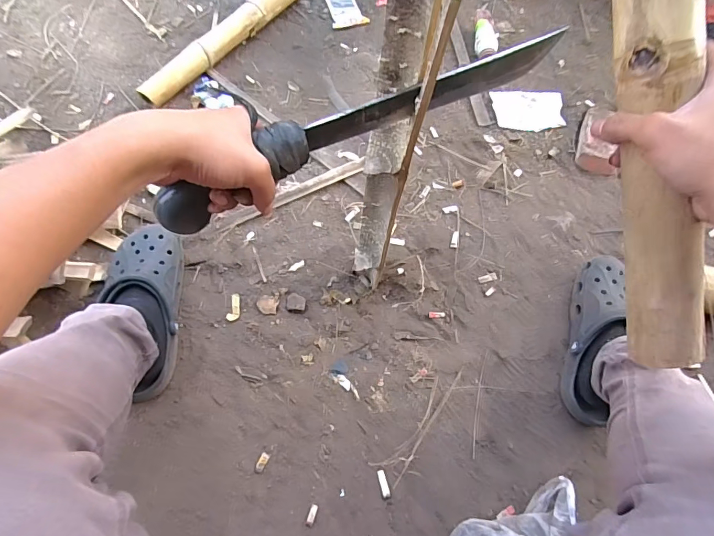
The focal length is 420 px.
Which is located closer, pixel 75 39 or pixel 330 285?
pixel 330 285

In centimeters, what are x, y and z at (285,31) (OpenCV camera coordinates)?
(-17.3, -57.8, 101.6)

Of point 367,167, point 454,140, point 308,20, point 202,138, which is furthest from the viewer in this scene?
point 308,20

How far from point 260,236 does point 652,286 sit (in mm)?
593

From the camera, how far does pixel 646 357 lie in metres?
0.362

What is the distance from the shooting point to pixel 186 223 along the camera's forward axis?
1.168 feet

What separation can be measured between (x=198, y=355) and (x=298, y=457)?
0.218 metres

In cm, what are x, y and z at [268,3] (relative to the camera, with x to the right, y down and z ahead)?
(-20.7, -61.5, 97.0)

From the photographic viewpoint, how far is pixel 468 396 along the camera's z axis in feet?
2.091

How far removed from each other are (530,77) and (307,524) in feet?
3.395

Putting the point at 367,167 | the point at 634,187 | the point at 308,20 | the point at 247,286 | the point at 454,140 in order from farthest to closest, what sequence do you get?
the point at 308,20, the point at 454,140, the point at 247,286, the point at 367,167, the point at 634,187

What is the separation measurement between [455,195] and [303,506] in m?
0.593

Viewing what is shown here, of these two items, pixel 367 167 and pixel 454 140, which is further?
pixel 454 140

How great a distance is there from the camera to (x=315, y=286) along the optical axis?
0.722 m

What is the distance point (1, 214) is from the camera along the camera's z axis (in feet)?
0.665

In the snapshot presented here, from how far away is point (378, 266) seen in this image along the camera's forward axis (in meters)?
0.639

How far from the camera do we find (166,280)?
646 mm

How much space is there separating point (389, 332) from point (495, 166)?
42.7cm

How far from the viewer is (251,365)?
63.9 centimetres

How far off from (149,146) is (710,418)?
19.27 inches

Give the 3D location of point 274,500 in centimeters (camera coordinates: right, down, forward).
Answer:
(-10.9, 30.6, 54.7)

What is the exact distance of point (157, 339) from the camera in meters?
0.588

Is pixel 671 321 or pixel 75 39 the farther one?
pixel 75 39
